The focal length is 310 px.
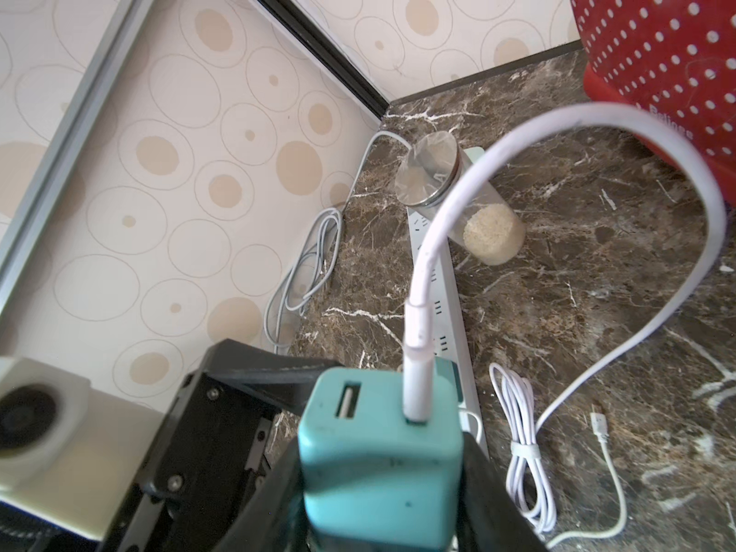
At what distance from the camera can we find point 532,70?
0.41 m

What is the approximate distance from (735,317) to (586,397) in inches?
4.50

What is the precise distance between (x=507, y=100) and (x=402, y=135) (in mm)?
212

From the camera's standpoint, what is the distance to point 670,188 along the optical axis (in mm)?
261

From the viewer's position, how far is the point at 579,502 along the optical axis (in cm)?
24.3

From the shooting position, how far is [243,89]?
58.4 cm

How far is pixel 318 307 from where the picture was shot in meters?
0.62

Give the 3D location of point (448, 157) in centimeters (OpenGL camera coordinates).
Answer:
(6.8, 9.3, -25.6)

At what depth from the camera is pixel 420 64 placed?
1.896 ft

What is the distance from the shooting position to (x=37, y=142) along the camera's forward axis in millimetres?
451

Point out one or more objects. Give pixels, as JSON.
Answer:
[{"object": "cable", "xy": [421, 334]}]

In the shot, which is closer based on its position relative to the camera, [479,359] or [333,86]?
[479,359]

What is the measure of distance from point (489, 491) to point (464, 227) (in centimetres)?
26.2

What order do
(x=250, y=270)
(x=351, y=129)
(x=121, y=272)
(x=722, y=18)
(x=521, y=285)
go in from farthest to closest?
1. (x=351, y=129)
2. (x=250, y=270)
3. (x=121, y=272)
4. (x=521, y=285)
5. (x=722, y=18)

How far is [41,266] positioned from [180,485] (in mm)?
523

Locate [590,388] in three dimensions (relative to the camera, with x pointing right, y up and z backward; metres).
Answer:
(0.193, -0.091, -0.260)

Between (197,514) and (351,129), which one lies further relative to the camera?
(351,129)

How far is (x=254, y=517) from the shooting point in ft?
0.21
